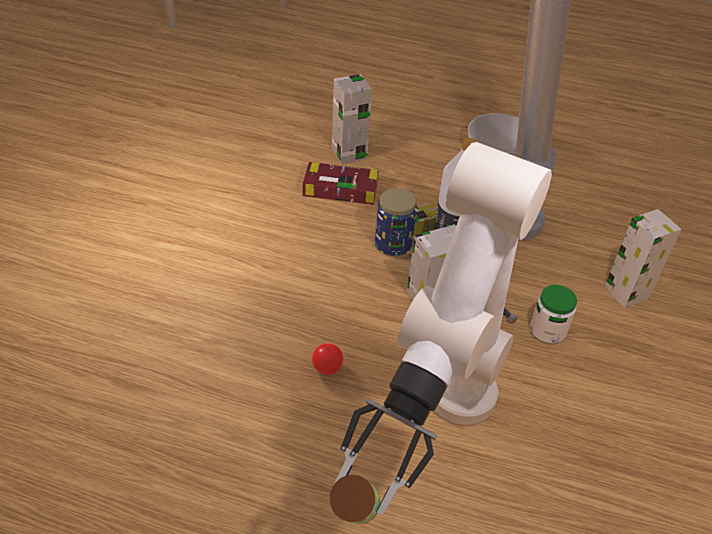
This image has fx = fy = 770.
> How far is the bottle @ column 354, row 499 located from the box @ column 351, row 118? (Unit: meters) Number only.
1.11
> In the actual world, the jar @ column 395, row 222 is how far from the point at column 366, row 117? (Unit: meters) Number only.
0.36
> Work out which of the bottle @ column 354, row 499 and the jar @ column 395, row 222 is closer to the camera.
bottle
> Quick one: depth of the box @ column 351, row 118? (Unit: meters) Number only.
1.87
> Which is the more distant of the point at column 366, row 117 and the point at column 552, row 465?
point at column 366, row 117
